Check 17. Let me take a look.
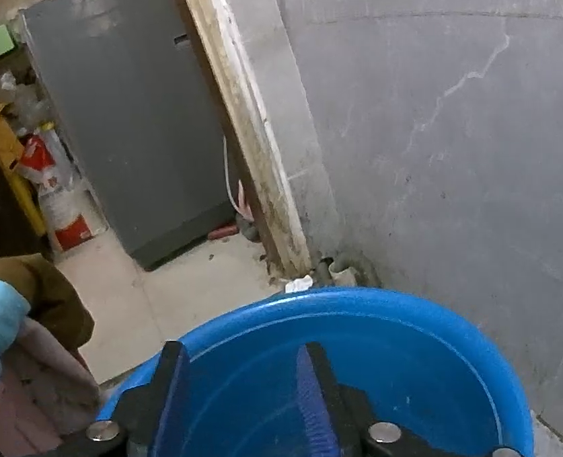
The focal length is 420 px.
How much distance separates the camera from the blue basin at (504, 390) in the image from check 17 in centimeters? 18.9
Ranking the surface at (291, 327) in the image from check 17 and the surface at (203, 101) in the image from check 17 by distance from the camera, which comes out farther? surface at (203, 101) in the image from check 17
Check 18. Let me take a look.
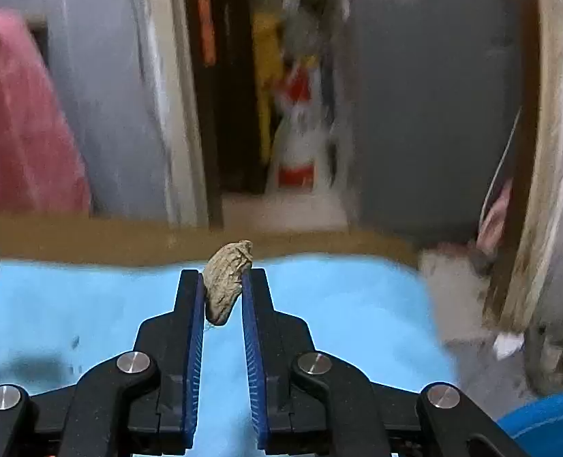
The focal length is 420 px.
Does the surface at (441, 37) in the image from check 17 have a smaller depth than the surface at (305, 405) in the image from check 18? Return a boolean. False
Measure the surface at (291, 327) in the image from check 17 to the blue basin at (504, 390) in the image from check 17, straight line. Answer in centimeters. 17.5
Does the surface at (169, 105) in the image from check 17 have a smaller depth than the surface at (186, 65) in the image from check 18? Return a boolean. False
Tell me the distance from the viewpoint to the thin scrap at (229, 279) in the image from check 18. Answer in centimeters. 12.3
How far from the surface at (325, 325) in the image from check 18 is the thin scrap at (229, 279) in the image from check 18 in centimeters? 10.3
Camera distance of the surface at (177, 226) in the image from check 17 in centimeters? 122.7
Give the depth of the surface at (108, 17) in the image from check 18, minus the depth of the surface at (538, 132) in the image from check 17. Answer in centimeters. 23.5
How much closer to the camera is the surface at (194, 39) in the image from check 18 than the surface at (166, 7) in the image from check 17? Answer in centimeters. 26.6
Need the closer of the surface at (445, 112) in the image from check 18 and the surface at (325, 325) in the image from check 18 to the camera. surface at (325, 325) in the image from check 18
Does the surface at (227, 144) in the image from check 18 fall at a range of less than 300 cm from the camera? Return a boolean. True
